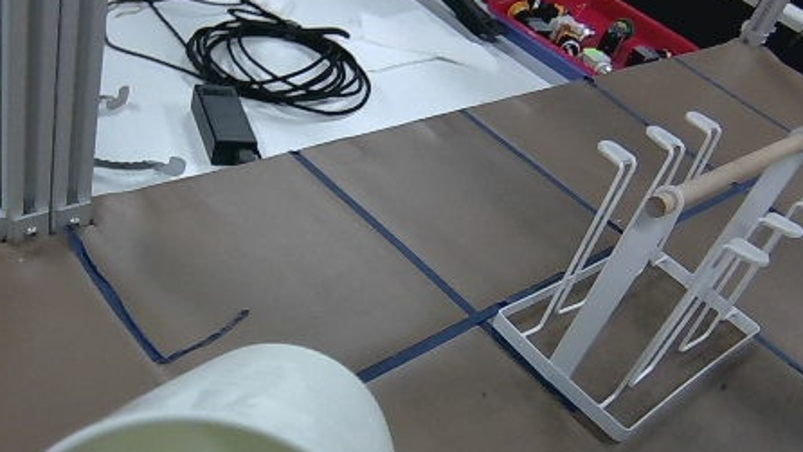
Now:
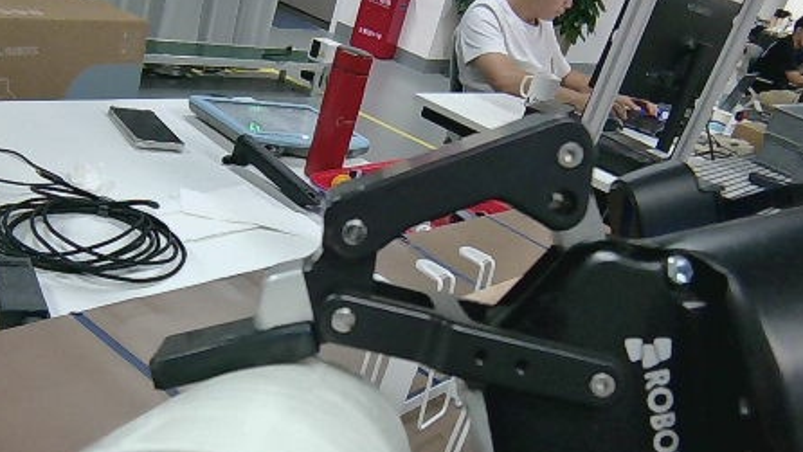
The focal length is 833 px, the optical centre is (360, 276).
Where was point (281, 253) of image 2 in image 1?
[460, 89]
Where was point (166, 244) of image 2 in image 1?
[352, 75]
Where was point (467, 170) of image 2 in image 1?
moved
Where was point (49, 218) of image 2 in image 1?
[243, 43]
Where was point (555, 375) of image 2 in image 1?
moved
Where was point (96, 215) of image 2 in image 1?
[283, 39]
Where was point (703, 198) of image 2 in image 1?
moved
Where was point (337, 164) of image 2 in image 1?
out of view
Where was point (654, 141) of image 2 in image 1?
out of view
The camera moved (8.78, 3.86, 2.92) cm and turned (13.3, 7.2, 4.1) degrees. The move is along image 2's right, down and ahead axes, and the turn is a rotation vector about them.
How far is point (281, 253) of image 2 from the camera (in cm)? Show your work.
Same point in image 1: (460, 89)
Lens distortion: small
With the camera's turn undone = (460, 89) rotated by (-13.3, -7.2, -4.1) degrees = (347, 283)
Shift in x = 347 - 281 = 66 px
Pixels from centre = 347 - 360 = -13 px
Depth = (focal length * move right - pixels from centre * move ahead) / shift = (833 * 8.78 - (-13) * 2.92) / 66 = (7313.74 - (-37.96)) / 66 = 7351.7 / 66 = 111.4 cm
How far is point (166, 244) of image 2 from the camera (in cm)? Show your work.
Same point in image 1: (352, 75)
Lens distortion: small
With the camera's turn undone = (352, 75) rotated by (-13.3, -7.2, -4.1) degrees = (241, 276)
Shift in x = 241 - 166 = 75 px
Pixels from centre = 241 - 360 = -119 px
Depth = (focal length * move right - pixels from centre * move ahead) / shift = (833 * 8.78 - (-119) * 2.92) / 75 = (7313.74 - (-347.48)) / 75 = 7661.22 / 75 = 102.1 cm
